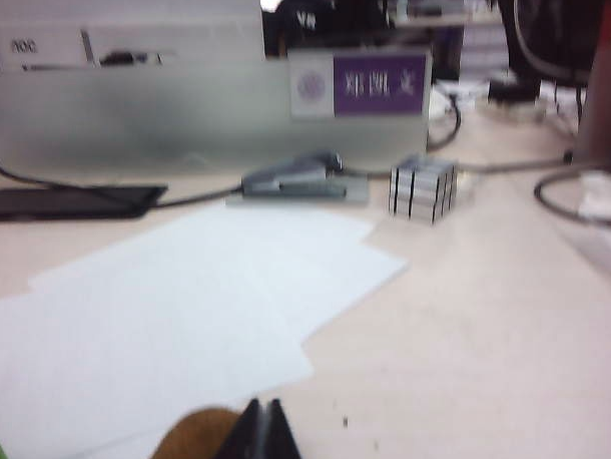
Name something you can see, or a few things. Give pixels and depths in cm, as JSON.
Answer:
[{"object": "small puzzle cube", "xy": [423, 188], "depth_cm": 49.7}, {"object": "stapler", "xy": [295, 176], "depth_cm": 57.7}]

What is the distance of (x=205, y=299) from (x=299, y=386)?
0.13 metres

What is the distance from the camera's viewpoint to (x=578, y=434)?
0.856 feet

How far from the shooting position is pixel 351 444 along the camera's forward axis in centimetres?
26.4

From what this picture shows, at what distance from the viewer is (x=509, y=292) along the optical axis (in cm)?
38.6

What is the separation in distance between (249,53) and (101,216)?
1.129 feet

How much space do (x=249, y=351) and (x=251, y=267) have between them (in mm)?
120

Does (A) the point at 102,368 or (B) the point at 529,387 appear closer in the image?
(B) the point at 529,387

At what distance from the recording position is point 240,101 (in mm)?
635

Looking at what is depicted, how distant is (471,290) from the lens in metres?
0.39

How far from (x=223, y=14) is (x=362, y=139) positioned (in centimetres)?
29.5

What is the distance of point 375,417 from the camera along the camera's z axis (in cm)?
28.0

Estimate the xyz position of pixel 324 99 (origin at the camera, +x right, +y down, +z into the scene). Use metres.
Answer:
(0.025, -0.175, 0.615)

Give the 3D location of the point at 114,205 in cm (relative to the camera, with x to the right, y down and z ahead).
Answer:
(-24.4, -3.0, 58.4)

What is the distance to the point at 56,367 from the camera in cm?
33.5

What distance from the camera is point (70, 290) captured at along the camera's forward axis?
42.6 cm

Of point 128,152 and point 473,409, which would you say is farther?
point 128,152

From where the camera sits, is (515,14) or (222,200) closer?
(222,200)
